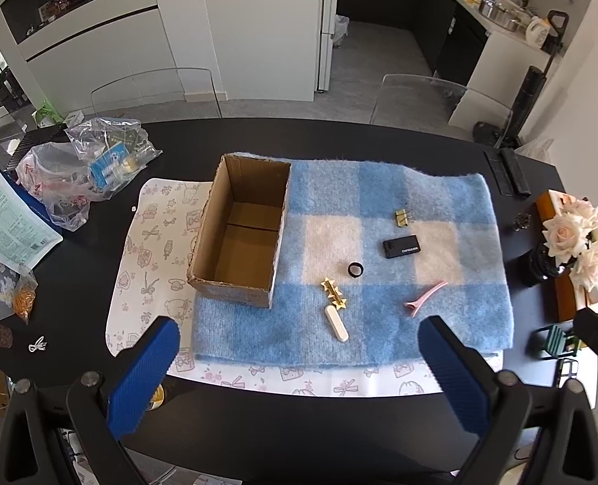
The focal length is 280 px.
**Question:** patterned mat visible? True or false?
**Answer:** true

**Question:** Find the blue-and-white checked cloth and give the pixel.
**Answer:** (431, 299)

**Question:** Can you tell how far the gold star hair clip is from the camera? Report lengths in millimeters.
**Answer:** approx. 432 millimeters

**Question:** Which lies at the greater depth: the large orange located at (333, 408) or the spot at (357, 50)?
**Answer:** large orange not found

